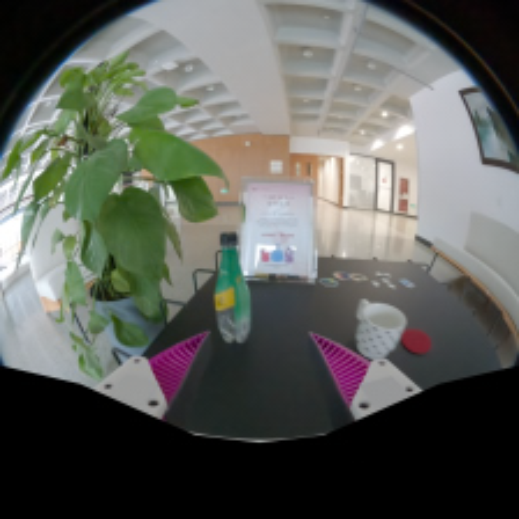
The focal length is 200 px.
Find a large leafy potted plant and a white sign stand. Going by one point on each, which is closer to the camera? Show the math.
Large leafy potted plant: at (105, 198), depth: about 23.1 cm
White sign stand: at (279, 228), depth: about 62.7 cm
Depths: 23.1 < 62.7
Answer: large leafy potted plant
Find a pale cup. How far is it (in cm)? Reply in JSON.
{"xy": [381, 330], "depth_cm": 27.9}
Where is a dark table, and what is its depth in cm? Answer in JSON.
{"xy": [279, 383], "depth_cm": 27.7}
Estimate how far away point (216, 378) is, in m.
0.281
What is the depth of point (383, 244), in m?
2.750
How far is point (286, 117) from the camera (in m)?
4.555
